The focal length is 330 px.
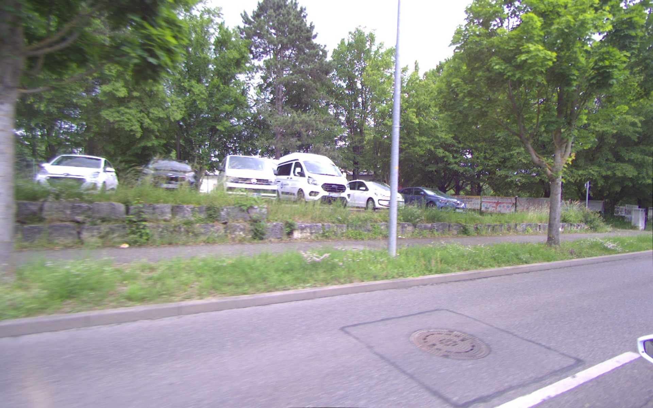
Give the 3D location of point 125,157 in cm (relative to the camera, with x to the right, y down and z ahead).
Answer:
(-1505, -345, 2477)

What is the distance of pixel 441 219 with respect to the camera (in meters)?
14.3

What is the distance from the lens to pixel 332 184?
41.3 feet

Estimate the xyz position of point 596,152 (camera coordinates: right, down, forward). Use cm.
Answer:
(1951, -378, 2446)

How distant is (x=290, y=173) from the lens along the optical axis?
1399 centimetres

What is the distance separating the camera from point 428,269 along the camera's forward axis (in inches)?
282

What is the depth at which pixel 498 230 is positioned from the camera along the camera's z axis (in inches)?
595

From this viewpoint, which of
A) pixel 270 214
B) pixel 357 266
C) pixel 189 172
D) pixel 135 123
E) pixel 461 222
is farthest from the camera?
pixel 135 123

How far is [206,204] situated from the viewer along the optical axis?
9.58m

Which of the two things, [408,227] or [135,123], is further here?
[135,123]

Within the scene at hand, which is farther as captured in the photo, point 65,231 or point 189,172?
point 189,172

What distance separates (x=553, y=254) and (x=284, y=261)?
311 inches

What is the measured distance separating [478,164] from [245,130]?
20.2 metres

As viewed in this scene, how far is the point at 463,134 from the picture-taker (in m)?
13.0

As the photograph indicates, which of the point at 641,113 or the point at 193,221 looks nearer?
the point at 193,221

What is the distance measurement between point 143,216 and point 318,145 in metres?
18.5

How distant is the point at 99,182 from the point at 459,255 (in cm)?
943

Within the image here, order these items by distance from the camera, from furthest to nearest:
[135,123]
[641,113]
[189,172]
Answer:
1. [641,113]
2. [135,123]
3. [189,172]

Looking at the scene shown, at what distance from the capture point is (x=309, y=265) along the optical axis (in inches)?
256

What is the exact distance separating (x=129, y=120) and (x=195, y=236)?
14.4 m

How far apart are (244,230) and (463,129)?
8568mm

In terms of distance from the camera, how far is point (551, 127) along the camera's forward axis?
10.8 metres

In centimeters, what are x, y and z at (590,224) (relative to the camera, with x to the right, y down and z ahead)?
(1551, 102, 1983)
